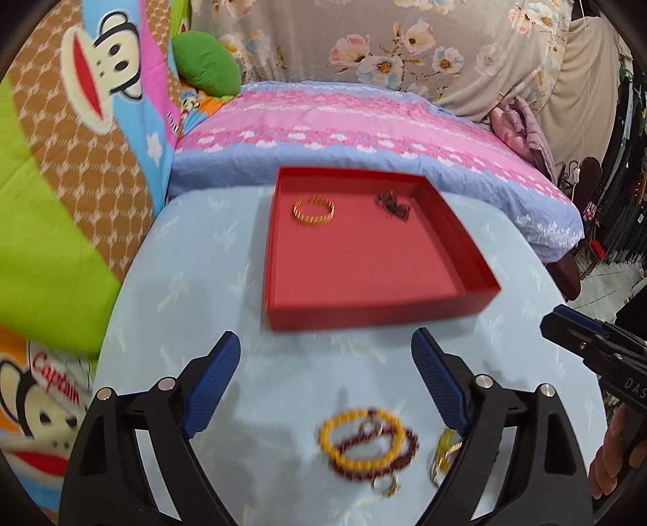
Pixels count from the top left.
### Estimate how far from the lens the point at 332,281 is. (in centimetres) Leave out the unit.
27.3

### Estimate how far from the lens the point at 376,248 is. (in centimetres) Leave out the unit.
31.4

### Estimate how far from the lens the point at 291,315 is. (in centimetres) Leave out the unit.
20.0

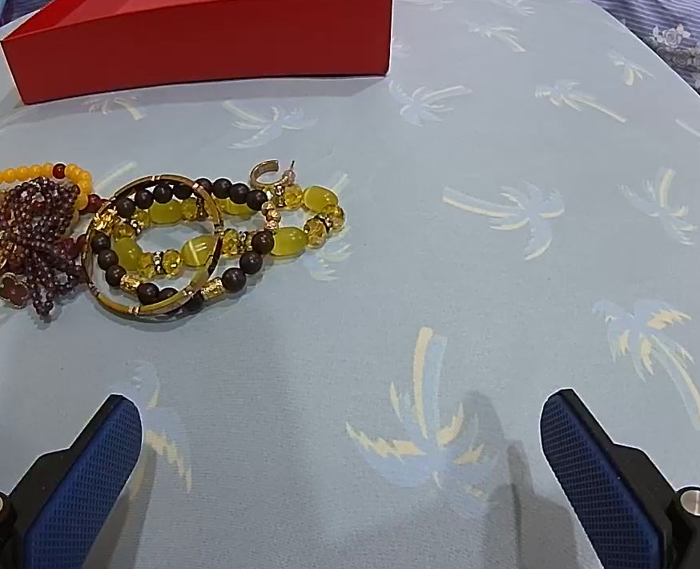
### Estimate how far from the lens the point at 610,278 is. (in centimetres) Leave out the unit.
16.8

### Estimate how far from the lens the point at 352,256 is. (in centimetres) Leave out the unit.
17.6

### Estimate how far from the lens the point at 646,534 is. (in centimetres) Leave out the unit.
6.4

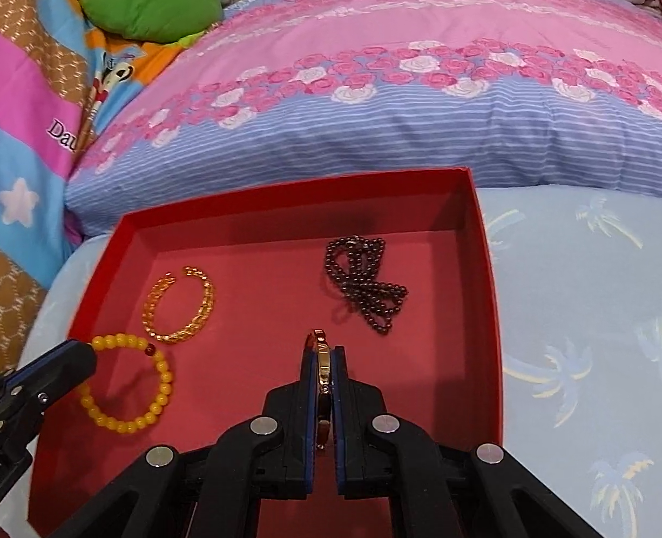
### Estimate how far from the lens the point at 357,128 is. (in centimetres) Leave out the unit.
22.9

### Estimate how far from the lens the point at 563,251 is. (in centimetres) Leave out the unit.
16.1

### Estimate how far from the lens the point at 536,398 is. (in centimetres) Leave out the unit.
12.6

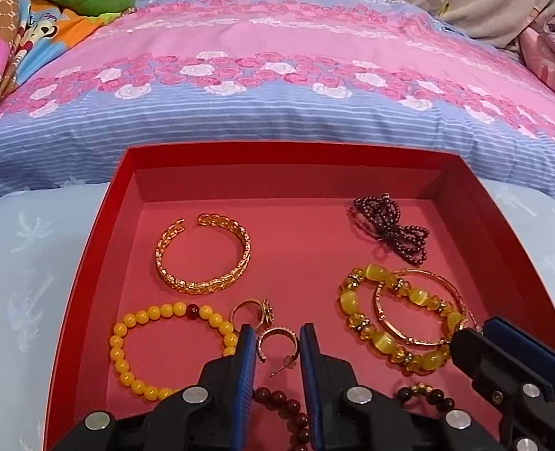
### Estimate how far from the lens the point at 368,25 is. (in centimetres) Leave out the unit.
61.0

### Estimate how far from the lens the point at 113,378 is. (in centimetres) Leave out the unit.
13.7

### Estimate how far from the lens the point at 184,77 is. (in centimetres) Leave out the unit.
30.2

